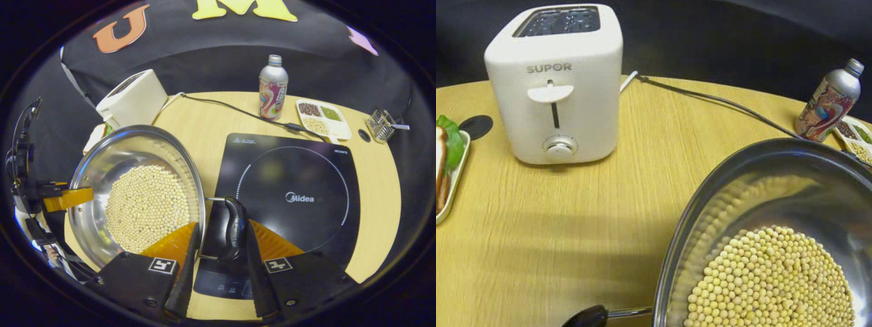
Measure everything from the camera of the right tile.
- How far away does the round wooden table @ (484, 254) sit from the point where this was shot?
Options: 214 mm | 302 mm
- 214 mm
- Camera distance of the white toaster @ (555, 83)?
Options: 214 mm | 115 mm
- 214 mm
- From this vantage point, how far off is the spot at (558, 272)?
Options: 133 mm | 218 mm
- 218 mm
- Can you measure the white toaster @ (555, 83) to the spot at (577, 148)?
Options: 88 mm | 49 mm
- 88 mm
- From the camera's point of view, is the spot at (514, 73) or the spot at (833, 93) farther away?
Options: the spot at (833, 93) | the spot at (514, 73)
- the spot at (833, 93)
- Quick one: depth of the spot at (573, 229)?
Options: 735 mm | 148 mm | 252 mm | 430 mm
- 252 mm
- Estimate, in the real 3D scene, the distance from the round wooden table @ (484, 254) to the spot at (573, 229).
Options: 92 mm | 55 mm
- 92 mm
